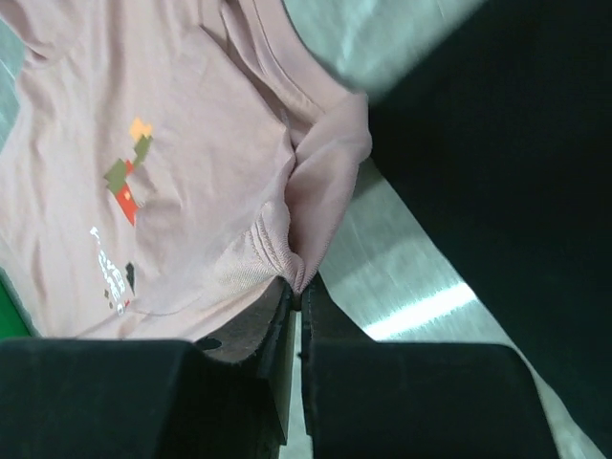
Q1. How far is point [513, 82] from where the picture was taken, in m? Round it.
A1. roughly 0.16 meters

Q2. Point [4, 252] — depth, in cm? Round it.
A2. roughly 57 centimeters

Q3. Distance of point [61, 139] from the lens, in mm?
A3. roughly 386 millimeters

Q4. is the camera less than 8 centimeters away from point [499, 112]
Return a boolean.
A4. false

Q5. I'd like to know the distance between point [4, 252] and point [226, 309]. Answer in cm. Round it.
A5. roughly 53 centimeters

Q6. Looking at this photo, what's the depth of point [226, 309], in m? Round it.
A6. roughly 0.25 meters

